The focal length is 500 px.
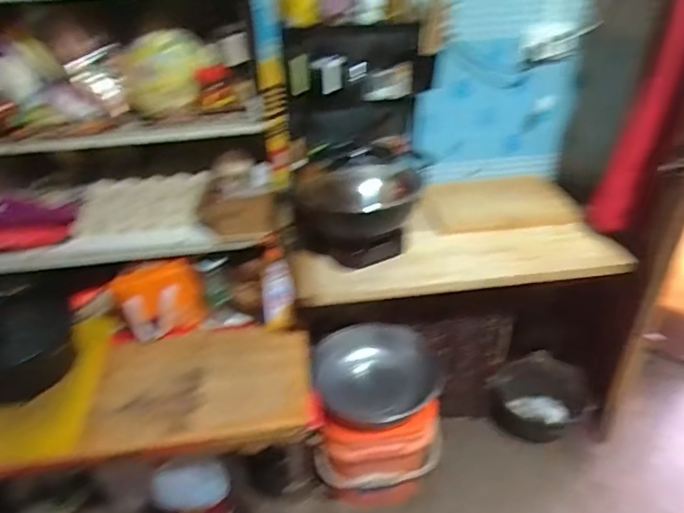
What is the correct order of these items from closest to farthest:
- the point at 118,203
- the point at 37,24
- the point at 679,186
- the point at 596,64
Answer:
the point at 37,24, the point at 679,186, the point at 118,203, the point at 596,64

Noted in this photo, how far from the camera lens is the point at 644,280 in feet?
4.664

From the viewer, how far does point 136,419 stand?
55.65 inches

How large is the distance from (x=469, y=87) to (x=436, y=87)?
12.6cm

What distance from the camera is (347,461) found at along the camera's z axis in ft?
5.040

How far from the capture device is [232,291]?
164.2cm

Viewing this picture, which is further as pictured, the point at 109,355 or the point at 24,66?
the point at 109,355

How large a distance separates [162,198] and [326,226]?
1.774ft

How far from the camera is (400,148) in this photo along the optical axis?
165.5 centimetres

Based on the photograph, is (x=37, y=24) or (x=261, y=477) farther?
(x=261, y=477)

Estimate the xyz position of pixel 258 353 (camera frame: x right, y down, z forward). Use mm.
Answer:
(-261, 302, 1562)

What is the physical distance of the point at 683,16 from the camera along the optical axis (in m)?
1.222

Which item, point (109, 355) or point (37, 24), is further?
point (109, 355)

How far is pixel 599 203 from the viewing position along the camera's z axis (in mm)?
1592

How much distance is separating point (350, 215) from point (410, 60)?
0.525 meters

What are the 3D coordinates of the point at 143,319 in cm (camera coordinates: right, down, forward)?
(-62.9, 20.1, 158.8)

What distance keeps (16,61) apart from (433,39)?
110.6 cm

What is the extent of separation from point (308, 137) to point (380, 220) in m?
0.391

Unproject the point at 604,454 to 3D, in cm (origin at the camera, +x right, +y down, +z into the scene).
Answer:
(90.0, 67.7, 171.9)

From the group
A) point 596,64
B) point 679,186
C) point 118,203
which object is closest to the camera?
point 679,186

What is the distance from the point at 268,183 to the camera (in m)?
1.388

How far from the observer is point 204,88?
4.108ft

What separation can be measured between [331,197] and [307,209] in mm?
82
